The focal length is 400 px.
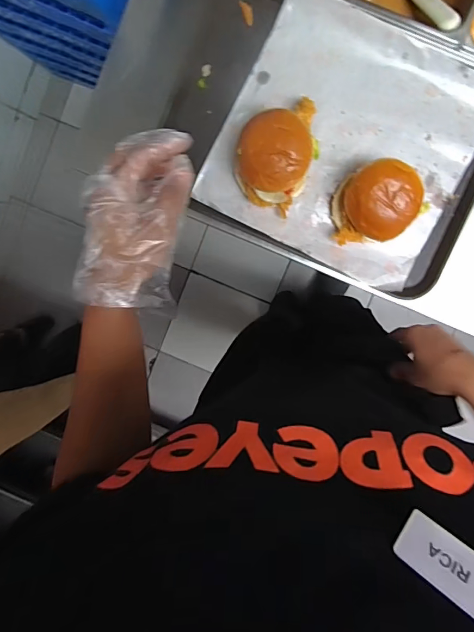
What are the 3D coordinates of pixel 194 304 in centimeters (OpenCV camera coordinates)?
(-14.2, -5.0, 142.4)

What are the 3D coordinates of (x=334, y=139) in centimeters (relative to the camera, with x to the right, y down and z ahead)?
(12.9, -23.3, 49.4)

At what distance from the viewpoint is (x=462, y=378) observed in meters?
0.408

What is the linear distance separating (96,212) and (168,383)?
46.00 inches

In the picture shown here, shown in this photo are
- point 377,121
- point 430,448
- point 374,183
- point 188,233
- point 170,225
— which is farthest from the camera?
point 188,233

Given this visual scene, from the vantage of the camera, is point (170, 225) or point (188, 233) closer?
point (170, 225)

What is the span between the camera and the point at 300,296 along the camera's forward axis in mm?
1319

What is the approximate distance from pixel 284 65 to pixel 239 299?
963 mm

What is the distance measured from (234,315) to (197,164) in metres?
0.929

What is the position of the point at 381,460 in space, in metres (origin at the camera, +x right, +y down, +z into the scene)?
(0.085, 0.082, 0.241)

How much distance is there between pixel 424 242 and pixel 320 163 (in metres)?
0.172

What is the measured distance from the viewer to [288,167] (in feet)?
1.429

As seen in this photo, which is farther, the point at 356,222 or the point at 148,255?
the point at 356,222

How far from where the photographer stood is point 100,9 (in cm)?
59.3

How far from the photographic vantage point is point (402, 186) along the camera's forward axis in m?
0.422

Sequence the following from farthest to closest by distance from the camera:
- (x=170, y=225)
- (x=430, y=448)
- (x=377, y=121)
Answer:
(x=377, y=121) → (x=170, y=225) → (x=430, y=448)

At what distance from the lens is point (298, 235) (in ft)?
1.697

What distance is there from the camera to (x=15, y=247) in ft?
4.862

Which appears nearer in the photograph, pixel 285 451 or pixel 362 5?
pixel 285 451

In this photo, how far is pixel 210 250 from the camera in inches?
53.60

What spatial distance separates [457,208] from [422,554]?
1.414 feet

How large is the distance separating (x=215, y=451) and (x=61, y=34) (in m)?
0.968

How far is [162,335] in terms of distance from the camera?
4.661ft
